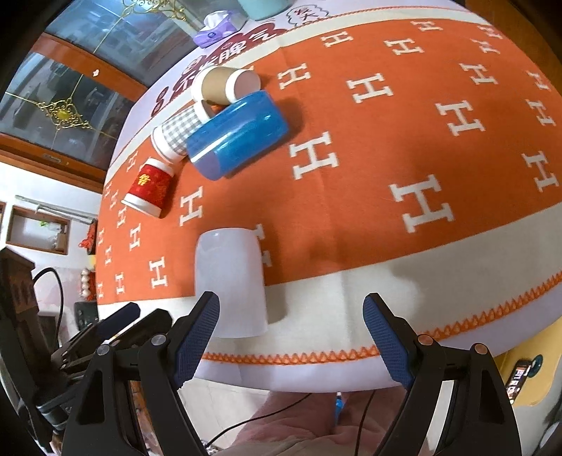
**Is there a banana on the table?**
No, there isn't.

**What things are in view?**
Several cups or cylinders, a patterned tablecloth, a table, black gripper fingers, and a person's legs.

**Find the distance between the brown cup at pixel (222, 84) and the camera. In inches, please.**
9

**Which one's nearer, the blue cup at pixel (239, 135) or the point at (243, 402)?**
blue cup at pixel (239, 135)

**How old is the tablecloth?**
Can't tell from the photo.

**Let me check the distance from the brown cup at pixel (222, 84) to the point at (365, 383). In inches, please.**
16

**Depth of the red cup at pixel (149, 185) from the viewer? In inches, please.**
10

